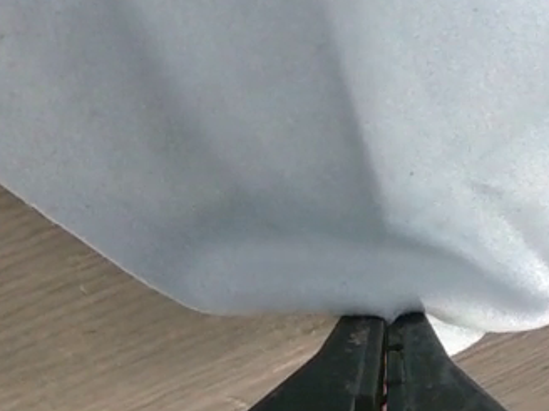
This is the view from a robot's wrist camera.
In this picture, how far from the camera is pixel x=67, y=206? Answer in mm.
115 mm
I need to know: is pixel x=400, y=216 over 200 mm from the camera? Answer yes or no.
no
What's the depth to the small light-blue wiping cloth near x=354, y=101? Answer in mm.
116 mm
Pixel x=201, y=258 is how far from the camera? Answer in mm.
128 mm
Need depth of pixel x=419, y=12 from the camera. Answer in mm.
109 mm
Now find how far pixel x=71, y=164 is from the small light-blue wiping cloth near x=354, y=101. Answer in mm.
44 mm
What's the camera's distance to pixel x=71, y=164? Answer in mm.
111 mm
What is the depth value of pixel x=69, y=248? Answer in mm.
120 mm
